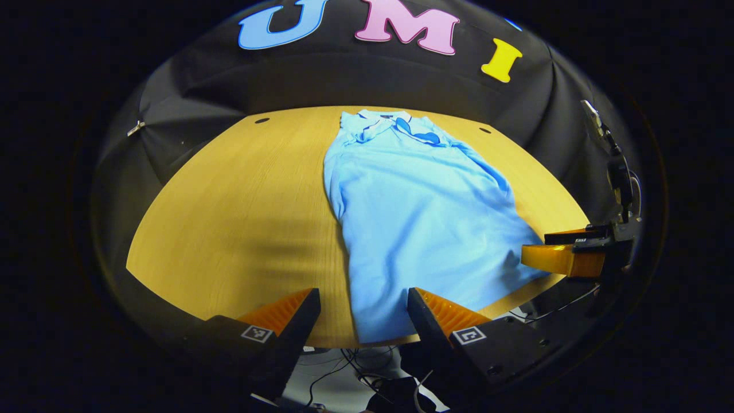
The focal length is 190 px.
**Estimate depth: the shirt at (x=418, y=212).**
21.6cm.

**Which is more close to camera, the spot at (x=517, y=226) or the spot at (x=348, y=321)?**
The spot at (x=348, y=321).

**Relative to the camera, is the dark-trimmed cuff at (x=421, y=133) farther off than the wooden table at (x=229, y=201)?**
Yes.

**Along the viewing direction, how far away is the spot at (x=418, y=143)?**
36.3cm.

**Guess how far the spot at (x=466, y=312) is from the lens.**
8.6cm.

